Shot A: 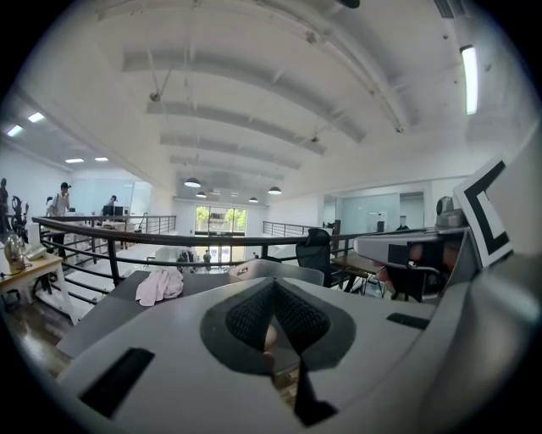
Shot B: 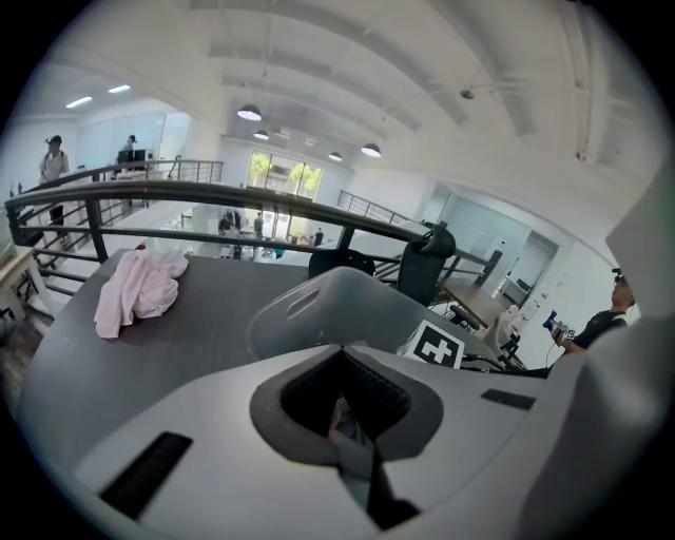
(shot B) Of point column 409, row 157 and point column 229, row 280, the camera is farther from point column 409, row 157.
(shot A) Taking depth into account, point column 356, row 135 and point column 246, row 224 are 6.63 metres apart.
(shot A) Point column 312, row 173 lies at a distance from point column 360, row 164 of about 1.95 metres.
